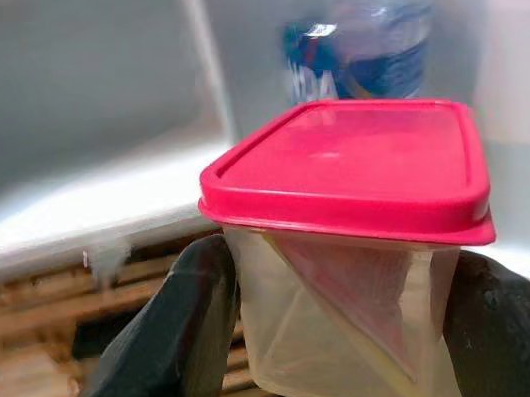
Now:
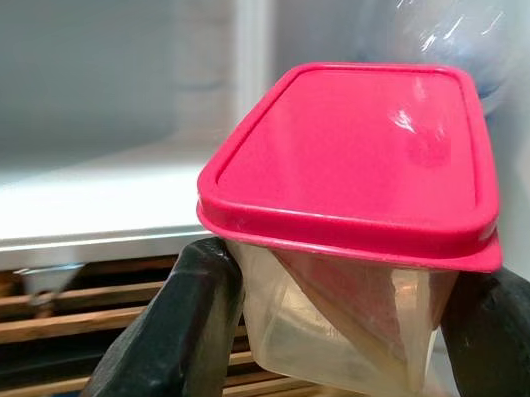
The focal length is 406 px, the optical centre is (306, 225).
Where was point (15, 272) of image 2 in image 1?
[77, 253]
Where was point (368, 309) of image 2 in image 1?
on the gripper
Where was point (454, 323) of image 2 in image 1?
on the gripper
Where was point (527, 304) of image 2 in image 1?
on the gripper
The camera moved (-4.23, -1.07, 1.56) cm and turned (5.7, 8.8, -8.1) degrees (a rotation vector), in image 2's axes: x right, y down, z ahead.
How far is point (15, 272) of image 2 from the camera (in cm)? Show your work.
Match in image 1: (77, 253)
Lens distortion: small
Without the rotation = (77, 253) rotated by (-5.7, -8.8, 8.1) degrees = (-21, 258)
Disparity in x = -21 - 15 = -36 px
Pixels from centre = -21 - 306 = -327 px
Depth = (focal length * move right - pixels from centre * move ahead) / disparity = (406 * (-4.23) - (-327) * 1.56) / (-36) = (-1717.38 - (-510.12)) / (-36) = -1207.26 / (-36) = 33.5 cm
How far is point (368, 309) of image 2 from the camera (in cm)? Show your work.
Match in image 1: it moves with the camera, so can't triangulate
Depth by eye ≈ 9.3 cm
